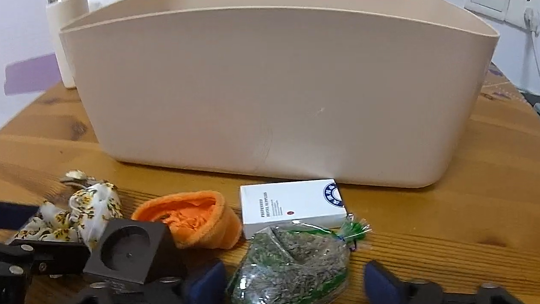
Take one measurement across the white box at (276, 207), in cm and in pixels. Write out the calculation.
Actual span ≈ 5.8 cm
Edges: (242, 212), (341, 200)
Span in pixels = √((341 - 242)² + (212 - 200)²) = 100 px
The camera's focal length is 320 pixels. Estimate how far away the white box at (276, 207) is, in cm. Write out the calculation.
Distance from the camera = focal length · actual span / span in pixels = 320 · 5.8 / 100 = 18.6 cm
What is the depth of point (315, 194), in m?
0.189
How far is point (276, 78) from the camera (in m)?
0.152
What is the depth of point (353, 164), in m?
0.192
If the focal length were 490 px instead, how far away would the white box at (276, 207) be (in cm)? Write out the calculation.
Distance from the camera = focal length · actual span / span in pixels = 490 · 5.8 / 100 = 28.4 cm
